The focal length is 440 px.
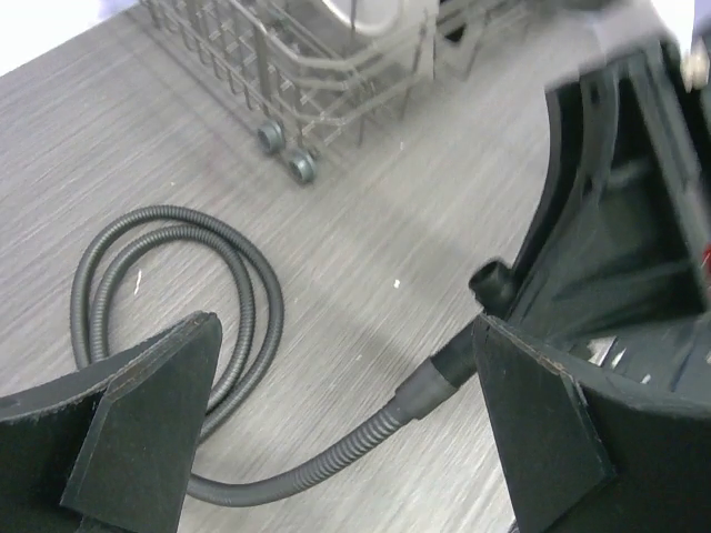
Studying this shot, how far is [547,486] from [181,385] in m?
0.093

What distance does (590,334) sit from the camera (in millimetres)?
181

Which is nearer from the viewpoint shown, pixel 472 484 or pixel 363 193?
pixel 472 484

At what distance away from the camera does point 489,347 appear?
132mm

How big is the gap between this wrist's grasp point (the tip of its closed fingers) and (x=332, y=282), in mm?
260

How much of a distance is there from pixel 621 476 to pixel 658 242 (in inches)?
5.04

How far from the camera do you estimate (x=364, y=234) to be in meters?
0.434

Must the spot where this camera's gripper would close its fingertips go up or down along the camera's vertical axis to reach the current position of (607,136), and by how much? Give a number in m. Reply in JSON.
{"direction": "up", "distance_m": 0.064}

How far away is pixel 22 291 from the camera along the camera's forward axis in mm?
384

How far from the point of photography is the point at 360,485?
0.333 m

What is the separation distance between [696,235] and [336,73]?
0.276 meters

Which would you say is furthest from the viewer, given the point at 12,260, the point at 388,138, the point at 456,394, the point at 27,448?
the point at 388,138

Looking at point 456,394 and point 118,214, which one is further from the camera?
point 118,214

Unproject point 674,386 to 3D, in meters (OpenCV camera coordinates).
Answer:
(0.283, 0.105, 0.383)

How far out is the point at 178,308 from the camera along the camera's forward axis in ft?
1.271

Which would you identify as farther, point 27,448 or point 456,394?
point 456,394

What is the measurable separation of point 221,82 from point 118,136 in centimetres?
13.3

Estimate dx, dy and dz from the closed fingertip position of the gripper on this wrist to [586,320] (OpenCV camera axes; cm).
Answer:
(9.9, 0.3, 3.1)

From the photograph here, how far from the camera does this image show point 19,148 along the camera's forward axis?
0.454 meters

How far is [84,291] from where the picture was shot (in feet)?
1.240

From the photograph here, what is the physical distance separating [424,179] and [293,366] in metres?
0.242

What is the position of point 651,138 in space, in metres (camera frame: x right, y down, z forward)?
(0.098, -0.044, 0.144)

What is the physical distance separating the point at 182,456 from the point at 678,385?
43.0cm

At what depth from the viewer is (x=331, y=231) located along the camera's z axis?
1.421 ft

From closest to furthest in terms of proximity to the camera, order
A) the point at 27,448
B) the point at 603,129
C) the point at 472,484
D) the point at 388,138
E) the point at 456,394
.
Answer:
1. the point at 27,448
2. the point at 603,129
3. the point at 472,484
4. the point at 456,394
5. the point at 388,138

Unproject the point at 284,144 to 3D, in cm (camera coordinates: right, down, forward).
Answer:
(-7.6, -13.1, 46.1)

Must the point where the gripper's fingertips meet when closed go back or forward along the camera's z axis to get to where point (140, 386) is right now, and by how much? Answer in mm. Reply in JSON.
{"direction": "back", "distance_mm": 56}
